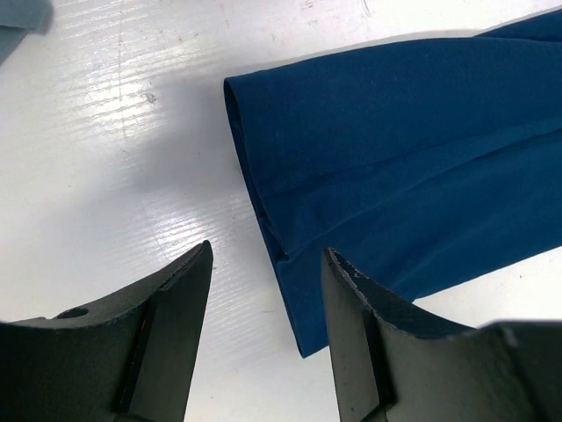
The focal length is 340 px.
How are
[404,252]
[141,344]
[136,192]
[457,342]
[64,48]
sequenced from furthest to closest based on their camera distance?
[404,252], [136,192], [64,48], [141,344], [457,342]

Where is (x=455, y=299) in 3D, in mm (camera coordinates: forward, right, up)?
(317, 163, -80)

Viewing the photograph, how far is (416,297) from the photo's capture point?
0.975 feet

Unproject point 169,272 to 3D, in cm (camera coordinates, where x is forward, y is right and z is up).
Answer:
(10.8, -3.5, -1.9)

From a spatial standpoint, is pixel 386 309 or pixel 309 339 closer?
pixel 386 309

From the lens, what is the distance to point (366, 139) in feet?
0.754

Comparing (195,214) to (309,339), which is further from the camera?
(309,339)

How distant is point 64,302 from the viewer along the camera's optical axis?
0.218 m

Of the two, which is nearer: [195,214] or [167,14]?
[167,14]

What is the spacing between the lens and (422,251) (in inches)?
10.93

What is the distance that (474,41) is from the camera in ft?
0.767

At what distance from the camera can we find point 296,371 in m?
0.290

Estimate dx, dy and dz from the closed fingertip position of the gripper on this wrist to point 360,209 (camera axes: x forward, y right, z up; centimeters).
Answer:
(7.0, 5.7, 2.0)

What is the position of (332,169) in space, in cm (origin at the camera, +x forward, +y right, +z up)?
(22.7, 3.5, 2.9)

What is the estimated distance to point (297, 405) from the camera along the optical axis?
30.3 centimetres

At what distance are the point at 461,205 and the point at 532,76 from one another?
107 millimetres

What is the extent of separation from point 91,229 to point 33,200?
0.034 meters

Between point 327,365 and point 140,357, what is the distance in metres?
0.254

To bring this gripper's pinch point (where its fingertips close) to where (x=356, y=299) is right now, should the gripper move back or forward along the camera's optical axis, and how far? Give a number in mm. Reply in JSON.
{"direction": "back", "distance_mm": 60}

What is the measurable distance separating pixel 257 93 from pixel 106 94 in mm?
84

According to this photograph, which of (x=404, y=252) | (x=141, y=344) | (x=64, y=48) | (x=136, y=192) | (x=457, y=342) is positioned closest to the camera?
(x=457, y=342)

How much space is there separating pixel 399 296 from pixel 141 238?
0.175m

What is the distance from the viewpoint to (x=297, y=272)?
255 mm

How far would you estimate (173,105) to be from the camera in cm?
20.1

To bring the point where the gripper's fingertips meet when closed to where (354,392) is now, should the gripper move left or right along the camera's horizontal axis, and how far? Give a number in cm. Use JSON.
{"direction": "right", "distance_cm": 2.5}

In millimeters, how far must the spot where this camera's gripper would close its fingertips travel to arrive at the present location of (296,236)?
68

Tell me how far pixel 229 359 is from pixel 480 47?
292mm
